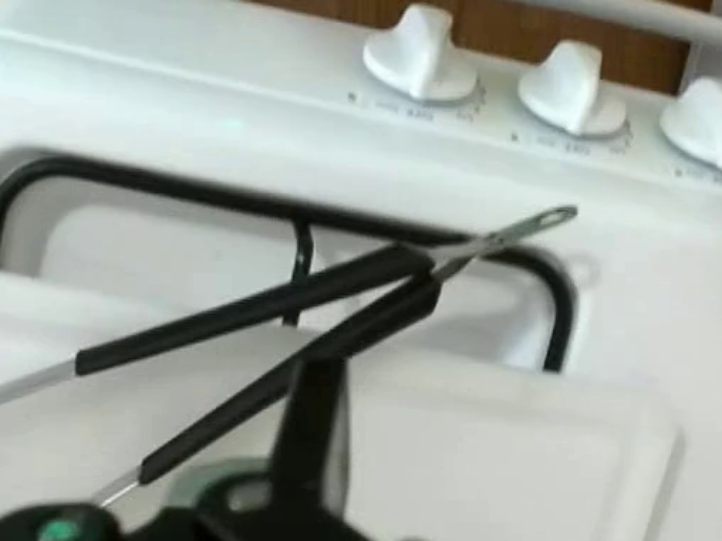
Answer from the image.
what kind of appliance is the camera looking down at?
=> a white stove
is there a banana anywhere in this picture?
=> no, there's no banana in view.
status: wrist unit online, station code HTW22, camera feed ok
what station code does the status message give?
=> HTW22
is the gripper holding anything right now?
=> it doesn't look like it's clearly holding anything, though its dark finger overlaps the black-handled tongs in view.
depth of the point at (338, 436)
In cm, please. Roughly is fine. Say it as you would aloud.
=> fourteen centimetres
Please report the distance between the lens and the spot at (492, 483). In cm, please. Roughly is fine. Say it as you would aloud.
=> thirty-nine centimetres
